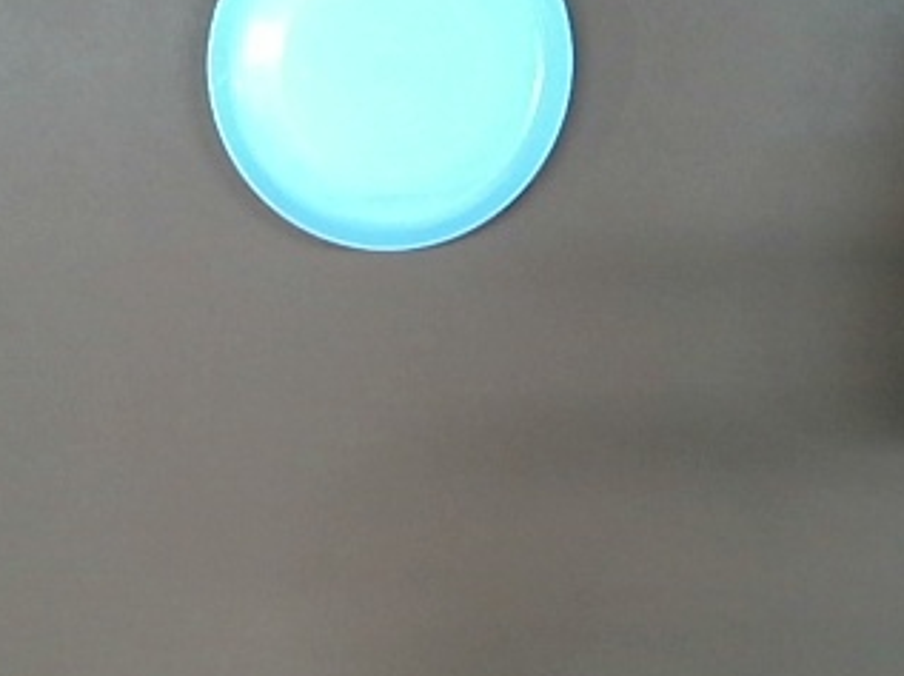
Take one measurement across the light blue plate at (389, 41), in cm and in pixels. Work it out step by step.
Real size ≈ 18.4 cm
Edge pixels: (209, 62), (571, 62)
Size in the image = 571 - 209 = 362 px
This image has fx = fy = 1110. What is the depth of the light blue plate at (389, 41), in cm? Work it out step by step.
Depth = focal length × real size / size in the image = 1110 × 18.4 / 362 = 56.4 cm
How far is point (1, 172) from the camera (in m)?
0.598
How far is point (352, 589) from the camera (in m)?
0.642
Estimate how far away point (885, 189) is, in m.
0.578
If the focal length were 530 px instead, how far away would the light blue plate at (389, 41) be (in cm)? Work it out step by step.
Depth = focal length × real size / size in the image = 530 × 18.4 / 362 = 26.9 cm
